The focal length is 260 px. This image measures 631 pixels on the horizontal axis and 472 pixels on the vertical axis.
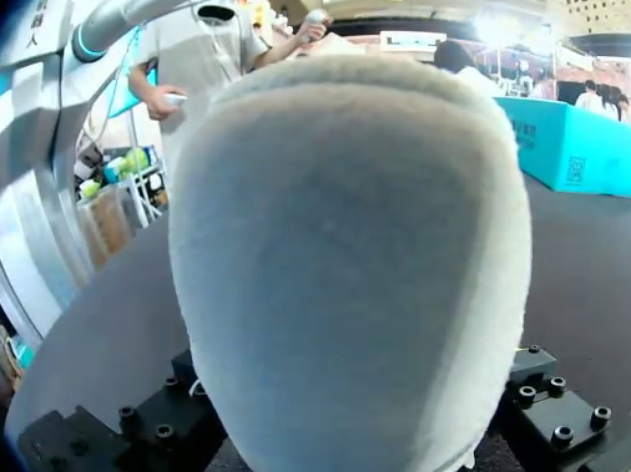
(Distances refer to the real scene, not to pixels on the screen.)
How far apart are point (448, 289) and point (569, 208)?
359mm

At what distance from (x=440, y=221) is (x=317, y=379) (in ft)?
0.10

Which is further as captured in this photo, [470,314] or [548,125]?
[548,125]

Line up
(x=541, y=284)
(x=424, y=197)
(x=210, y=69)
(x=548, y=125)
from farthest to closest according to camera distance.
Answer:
1. (x=210, y=69)
2. (x=548, y=125)
3. (x=541, y=284)
4. (x=424, y=197)

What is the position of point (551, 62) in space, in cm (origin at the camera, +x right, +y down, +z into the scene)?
(443.0, -363.5, 271.3)

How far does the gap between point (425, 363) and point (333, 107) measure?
0.136 ft

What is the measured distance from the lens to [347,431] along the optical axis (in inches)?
1.42

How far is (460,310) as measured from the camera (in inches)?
1.35

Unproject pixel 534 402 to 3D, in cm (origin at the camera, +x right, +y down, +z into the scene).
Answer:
(5.6, 4.6, 4.1)

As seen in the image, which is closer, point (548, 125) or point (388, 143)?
point (388, 143)

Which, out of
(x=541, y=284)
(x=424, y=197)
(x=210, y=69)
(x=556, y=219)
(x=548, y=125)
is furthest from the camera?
(x=210, y=69)

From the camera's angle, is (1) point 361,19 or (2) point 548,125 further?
(1) point 361,19

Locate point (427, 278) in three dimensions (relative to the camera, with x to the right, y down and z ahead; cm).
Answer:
(1.5, 0.6, 3.4)

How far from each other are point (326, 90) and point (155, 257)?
30.6 centimetres

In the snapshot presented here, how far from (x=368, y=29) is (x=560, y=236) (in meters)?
5.92

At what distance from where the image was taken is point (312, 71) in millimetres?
38

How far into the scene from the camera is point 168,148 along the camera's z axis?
28.37 inches

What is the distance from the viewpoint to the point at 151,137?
5.963 feet

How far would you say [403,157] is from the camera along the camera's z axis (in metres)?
0.03

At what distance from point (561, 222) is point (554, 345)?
0.636ft

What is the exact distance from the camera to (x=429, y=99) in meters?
0.03

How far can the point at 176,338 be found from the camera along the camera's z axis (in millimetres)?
156

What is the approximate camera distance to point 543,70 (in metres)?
2.90
